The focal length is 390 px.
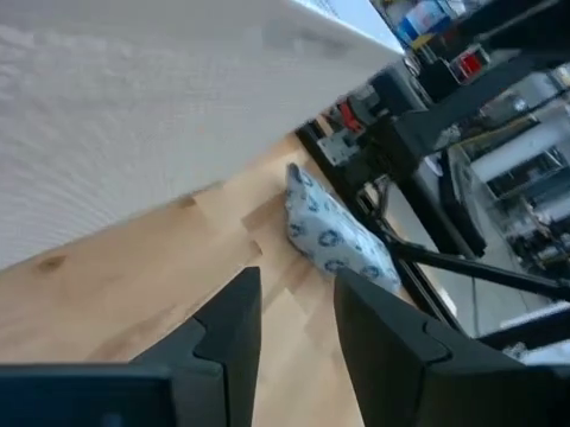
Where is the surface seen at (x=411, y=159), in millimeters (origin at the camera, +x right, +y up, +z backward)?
(192, 83, -600)

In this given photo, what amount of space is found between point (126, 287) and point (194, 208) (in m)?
0.13

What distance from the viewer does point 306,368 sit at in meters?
0.41

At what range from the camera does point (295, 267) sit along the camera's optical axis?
49.7 centimetres

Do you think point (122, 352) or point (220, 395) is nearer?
point (220, 395)

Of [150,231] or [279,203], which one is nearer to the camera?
[150,231]

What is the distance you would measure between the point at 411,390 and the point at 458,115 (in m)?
0.59

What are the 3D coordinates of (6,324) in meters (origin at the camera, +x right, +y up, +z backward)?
(-0.167, -0.066, -0.218)

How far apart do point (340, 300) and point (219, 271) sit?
298 mm

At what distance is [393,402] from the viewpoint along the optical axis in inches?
2.74

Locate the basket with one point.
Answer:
[59, 141]

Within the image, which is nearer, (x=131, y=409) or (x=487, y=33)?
(x=131, y=409)

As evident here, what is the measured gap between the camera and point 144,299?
30.0cm

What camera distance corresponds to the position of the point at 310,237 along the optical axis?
0.46 m

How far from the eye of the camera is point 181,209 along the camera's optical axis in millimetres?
388

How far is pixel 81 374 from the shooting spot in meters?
0.03

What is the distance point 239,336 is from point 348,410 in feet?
1.37

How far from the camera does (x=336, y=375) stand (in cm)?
44.2
